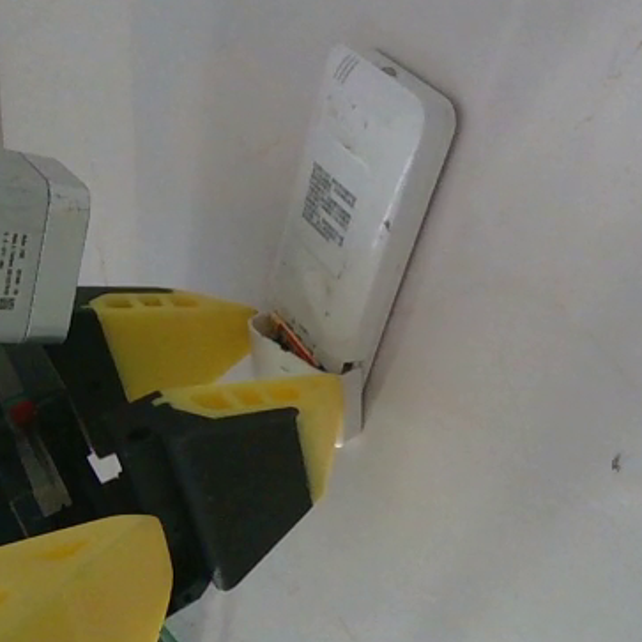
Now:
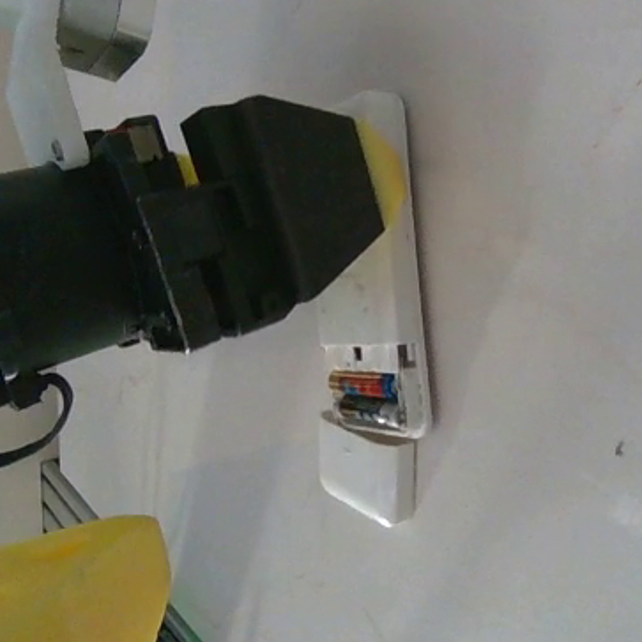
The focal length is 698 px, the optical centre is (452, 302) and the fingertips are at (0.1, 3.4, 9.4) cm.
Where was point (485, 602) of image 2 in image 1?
[467, 619]
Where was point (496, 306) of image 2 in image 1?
[473, 304]
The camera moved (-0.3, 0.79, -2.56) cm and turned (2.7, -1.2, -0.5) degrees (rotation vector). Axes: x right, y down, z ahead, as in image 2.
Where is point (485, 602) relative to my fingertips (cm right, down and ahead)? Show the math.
In image 1: (467, 619)
Lens distortion: small
Without the rotation = (467, 619) rotated by (-2.7, 1.2, 0.5) degrees = (479, 660)
Parallax in y = 660 - 602 = 58 px
Pixels from centre = 660 - 302 = 358 px
Depth = (focal length · move down - pixels from centre · move ahead) / parallax = (698 · 0.79 - 358 · (-2.56)) / 58 = (551.42 - (-916.48)) / 58 = 1467.9 / 58 = 25.3 cm
Right of the camera = (x - centre x) · depth / focal length = (485 - 452) · 25.3 / 698 = 1.2 cm
Down from the camera = (y - centre y) · depth / focal length = (602 - 302) · 25.3 / 698 = 10.9 cm
Offset = (right, down, depth) - fingertips = (1.2, 10.9, 25.3) - (0.1, 3.4, 9.4) = (1.1, 7.5, 15.9) cm
Is that point where the fingertips would close? no
